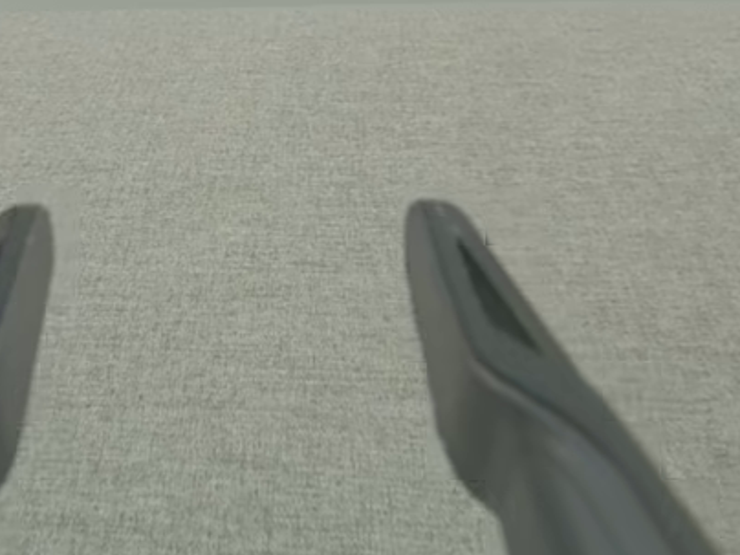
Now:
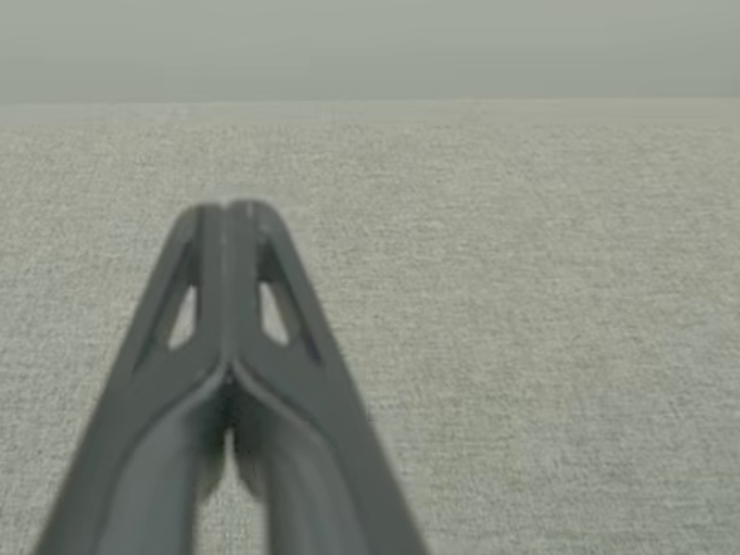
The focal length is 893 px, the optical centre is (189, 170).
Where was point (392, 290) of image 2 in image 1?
[551, 217]
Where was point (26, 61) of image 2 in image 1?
out of view
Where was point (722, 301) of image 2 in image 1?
out of view
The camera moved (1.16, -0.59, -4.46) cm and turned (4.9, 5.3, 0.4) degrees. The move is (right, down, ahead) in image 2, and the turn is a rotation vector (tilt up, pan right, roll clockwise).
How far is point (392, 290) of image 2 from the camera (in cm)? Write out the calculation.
In image 1: (551, 217)
Lens distortion: small
Corrected for the turn = (551, 217) rotated by (-4.9, -5.3, -0.4) degrees = (461, 289)
Parallax in x = 461 - 392 = 69 px
Pixels from centre = 461 - 189 = 272 px
Depth = (focal length × move right - pixels from centre × move ahead) / parallax = (893 × 1.16 - 272 × (-4.46)) / 69 = (1035.88 - (-1213.12)) / 69 = 2249 / 69 = 32.6 cm
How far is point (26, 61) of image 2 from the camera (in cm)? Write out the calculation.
In image 1: out of view, so can't triangulate
Estimated depth ≈ 73.9 cm
